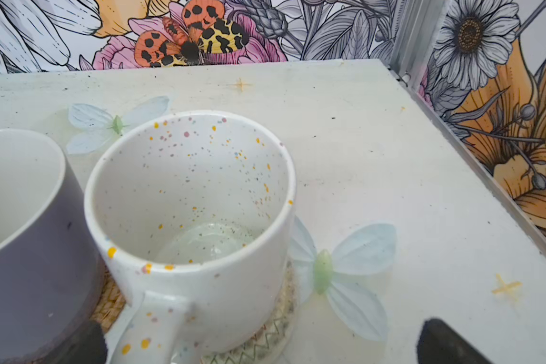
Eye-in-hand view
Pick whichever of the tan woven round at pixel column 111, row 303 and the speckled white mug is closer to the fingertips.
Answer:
the speckled white mug
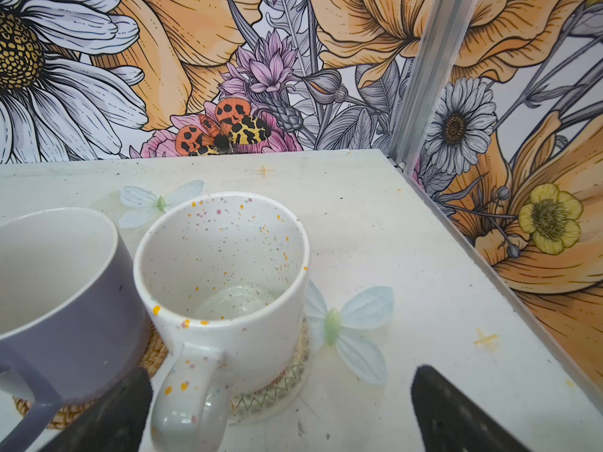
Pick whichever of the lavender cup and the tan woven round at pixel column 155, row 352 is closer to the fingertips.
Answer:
the tan woven round
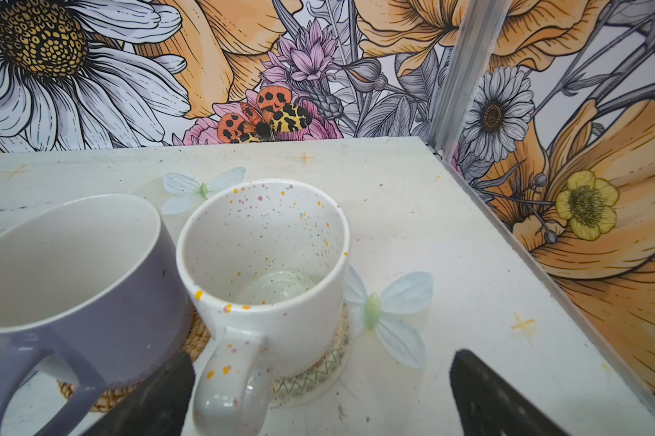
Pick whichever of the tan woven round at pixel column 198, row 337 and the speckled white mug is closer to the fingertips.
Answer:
the speckled white mug
